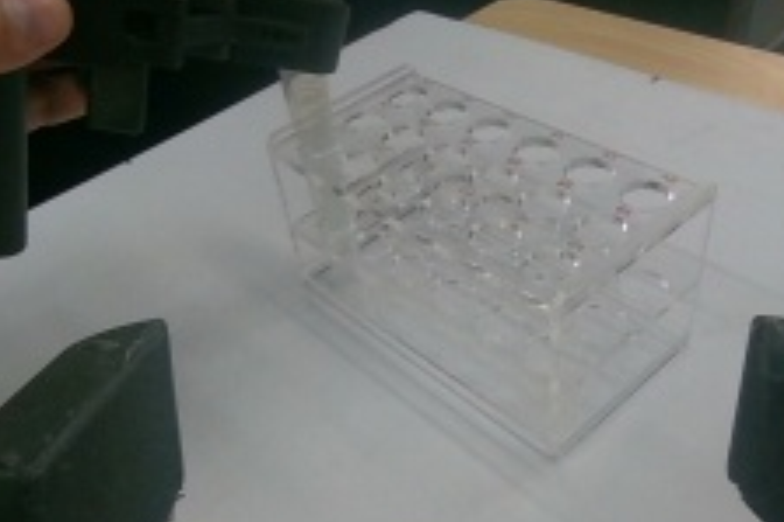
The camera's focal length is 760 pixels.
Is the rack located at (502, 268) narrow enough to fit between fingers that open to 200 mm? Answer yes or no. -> Yes.
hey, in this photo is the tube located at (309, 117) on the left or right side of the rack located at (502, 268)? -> Left.
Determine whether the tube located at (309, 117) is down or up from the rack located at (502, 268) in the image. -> Up.
